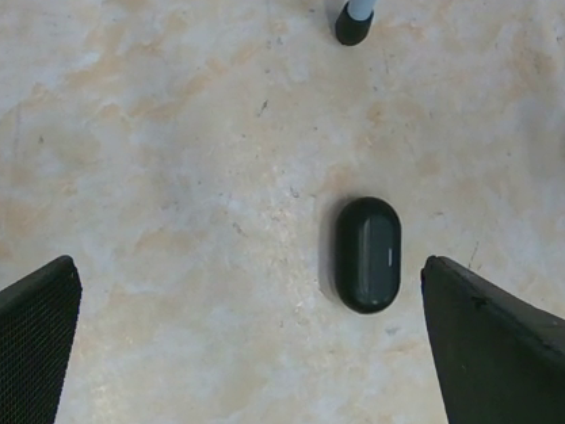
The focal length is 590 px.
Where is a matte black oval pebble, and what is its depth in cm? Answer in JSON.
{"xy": [367, 226], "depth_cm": 33.0}
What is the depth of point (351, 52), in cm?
35.3
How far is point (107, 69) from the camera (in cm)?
30.6
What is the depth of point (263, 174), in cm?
33.4
